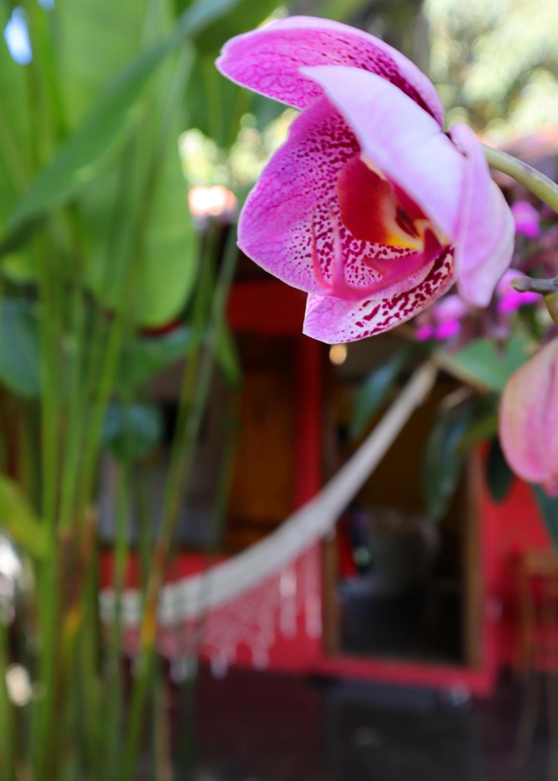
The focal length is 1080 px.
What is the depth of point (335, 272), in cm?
25.9
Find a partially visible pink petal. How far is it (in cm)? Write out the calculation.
Location: (312, 47)
Edges: (222, 49), (430, 82)
Size in the image = √((430 - 222)² + (82 - 49)²) = 211 px
Real size ≈ 4.9 cm
Distance = focal length × real size / size in the image = 1080 × 4.9 / 211 = 25.1 cm
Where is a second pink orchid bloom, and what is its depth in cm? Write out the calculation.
Location: (365, 182)
Edges: (280, 21), (428, 304)
Size in the image = √((428 - 280)² + (304 - 21)²) = 319 px
Real size ≈ 7.6 cm
Distance = focal length × real size / size in the image = 1080 × 7.6 / 319 = 25.7 cm
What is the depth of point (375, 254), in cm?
26.3
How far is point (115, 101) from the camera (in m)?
0.380
